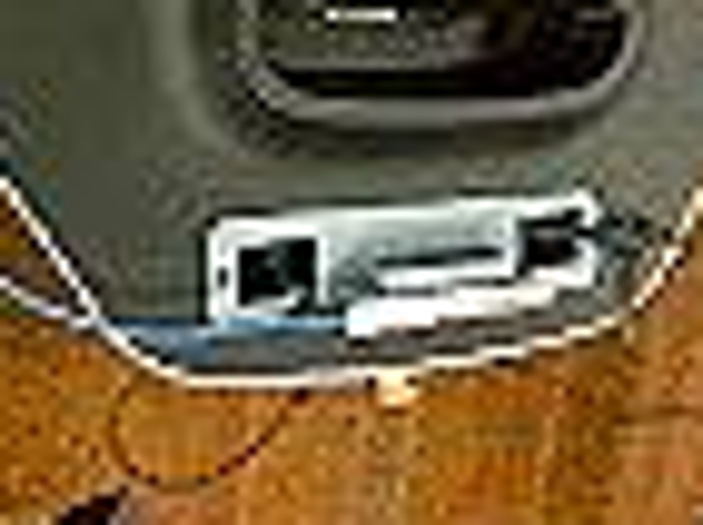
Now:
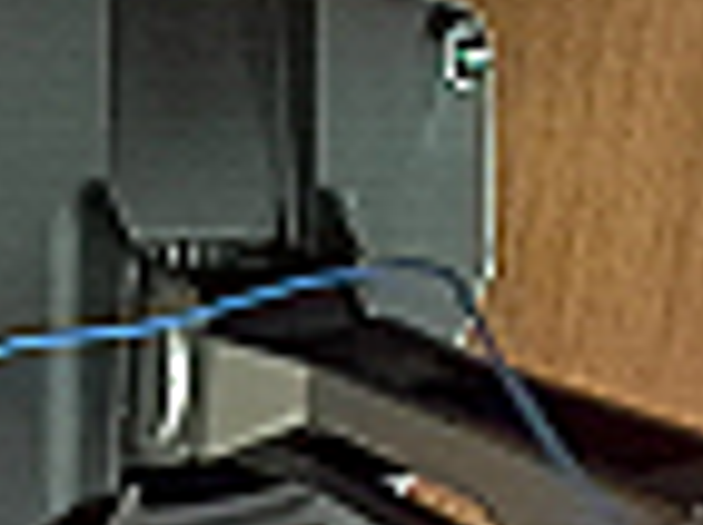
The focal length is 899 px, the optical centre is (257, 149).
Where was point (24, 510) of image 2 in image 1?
[114, 75]
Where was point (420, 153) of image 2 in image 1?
out of view
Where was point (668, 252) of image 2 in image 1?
out of view
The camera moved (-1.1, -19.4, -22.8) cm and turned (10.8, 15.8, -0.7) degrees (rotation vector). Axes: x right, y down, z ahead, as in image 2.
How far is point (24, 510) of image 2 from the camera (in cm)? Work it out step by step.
Match in image 1: (114, 75)
Lens distortion: small
Corrected for the turn = (114, 75) rotated by (-10.8, -15.8, 0.7) degrees = (-161, 244)
Parallax in y = 244 - 510 = -266 px
Pixels from centre = 244 - 149 = 95 px
Depth = (focal length * move down - pixels from centre * move ahead) / parallax = (899 * (-19.4) - 95 * (-22.8)) / (-266) = (-17440.6 - (-2166)) / (-266) = -15274.6 / (-266) = 57.4 cm
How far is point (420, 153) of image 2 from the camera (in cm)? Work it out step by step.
Match in image 1: out of view, so can't triangulate
Depth by eye ~ 81.8 cm
